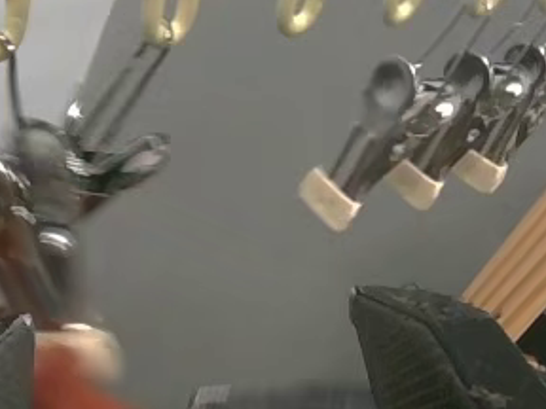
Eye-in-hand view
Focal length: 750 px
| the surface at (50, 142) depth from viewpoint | 157 mm |
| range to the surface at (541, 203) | 493 mm |
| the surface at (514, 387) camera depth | 78 mm |
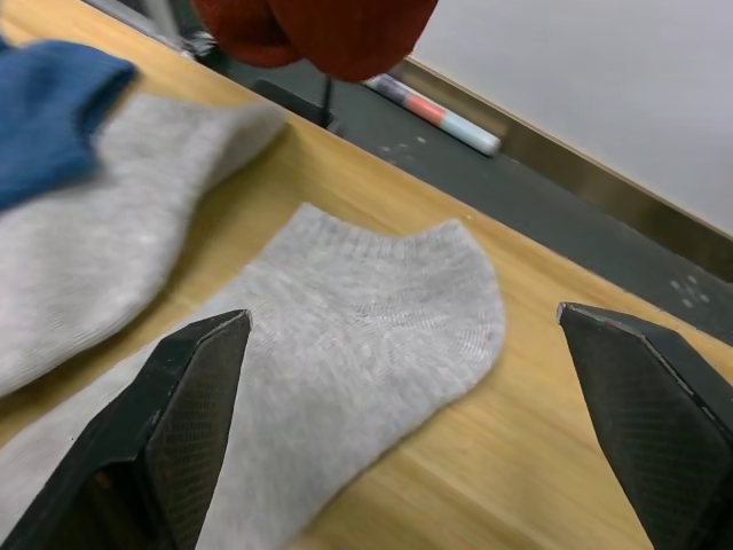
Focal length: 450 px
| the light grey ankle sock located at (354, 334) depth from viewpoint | 170 mm |
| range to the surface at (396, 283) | 185 mm |
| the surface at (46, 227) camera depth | 173 mm |
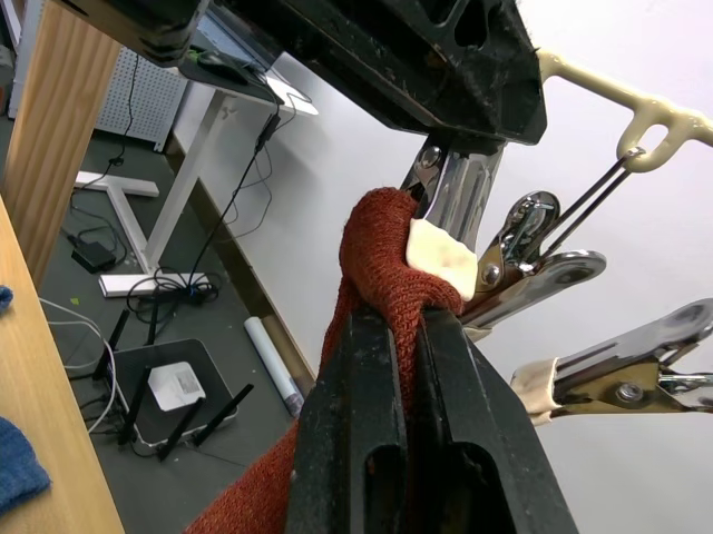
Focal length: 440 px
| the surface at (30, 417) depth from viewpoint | 226 mm |
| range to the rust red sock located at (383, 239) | 93 mm |
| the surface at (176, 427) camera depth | 847 mm |
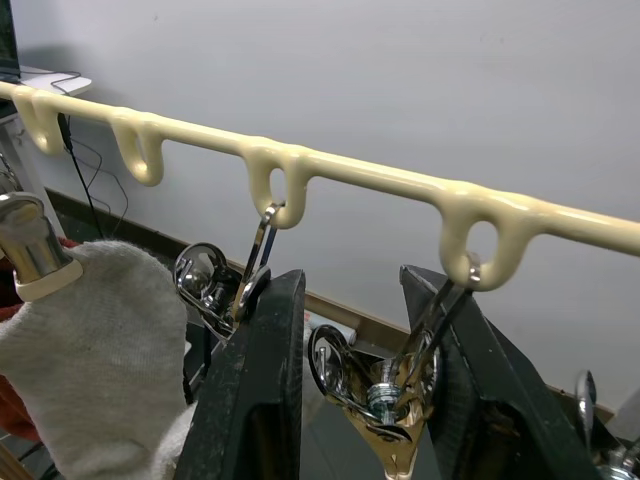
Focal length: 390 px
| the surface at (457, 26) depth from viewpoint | 657 mm |
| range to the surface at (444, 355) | 73 mm |
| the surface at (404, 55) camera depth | 712 mm |
